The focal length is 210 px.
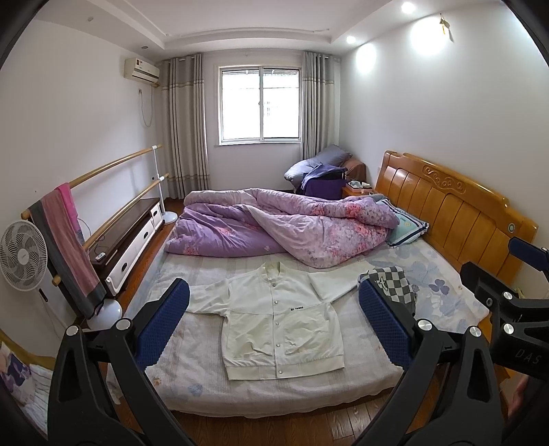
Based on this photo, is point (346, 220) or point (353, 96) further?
point (353, 96)

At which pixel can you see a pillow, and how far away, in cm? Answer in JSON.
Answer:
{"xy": [408, 223], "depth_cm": 146.7}

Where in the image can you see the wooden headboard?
(456, 209)

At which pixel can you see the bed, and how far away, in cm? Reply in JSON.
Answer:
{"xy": [192, 381], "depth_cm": 58.3}

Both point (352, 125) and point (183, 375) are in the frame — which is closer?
point (183, 375)

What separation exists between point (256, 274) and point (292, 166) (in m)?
2.446

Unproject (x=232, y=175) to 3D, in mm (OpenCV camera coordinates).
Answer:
(-740, -808, 3553)

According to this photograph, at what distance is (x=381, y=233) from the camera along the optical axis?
52.99 inches

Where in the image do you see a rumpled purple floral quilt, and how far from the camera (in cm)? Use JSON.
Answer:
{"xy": [275, 223], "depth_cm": 138.1}

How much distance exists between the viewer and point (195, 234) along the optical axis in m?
1.366

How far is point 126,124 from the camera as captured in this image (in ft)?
6.609

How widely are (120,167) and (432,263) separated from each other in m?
3.297

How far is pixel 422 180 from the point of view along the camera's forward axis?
147.3cm

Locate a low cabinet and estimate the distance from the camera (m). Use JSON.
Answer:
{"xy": [134, 233], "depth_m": 1.907}

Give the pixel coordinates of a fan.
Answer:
(21, 254)

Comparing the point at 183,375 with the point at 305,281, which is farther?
the point at 305,281

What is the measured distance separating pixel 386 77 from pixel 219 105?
8.481 feet

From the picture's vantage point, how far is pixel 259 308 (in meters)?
0.946

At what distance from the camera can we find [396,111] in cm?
179.1

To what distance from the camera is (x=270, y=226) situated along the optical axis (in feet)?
4.539

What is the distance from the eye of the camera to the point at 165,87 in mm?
2629

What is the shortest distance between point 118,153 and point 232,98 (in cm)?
210.7

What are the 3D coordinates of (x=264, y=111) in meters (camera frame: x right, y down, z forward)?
(-0.182, -1.892, 3.259)
